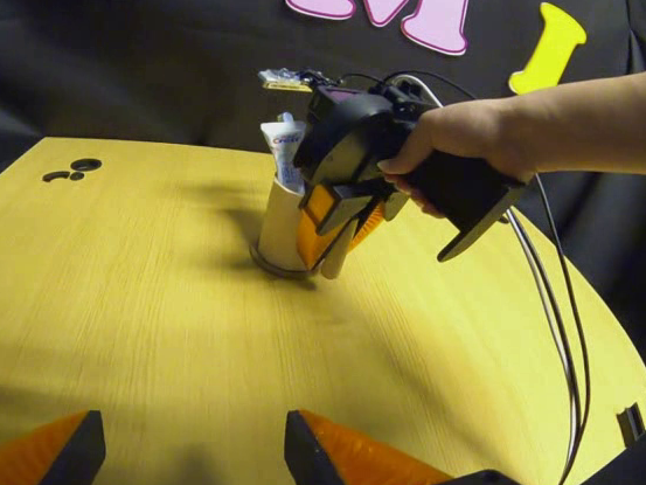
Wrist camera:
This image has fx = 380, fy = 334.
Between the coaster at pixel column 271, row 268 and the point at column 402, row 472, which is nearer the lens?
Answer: point at column 402, row 472
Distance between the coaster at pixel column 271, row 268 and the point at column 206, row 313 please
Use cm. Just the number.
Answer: 10.5
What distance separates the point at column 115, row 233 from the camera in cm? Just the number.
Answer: 39.1
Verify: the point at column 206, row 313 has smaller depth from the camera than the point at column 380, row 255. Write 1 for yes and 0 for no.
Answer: 1
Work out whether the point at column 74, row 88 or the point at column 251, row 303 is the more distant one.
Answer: point at column 74, row 88
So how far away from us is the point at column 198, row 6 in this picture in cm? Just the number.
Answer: 45.2
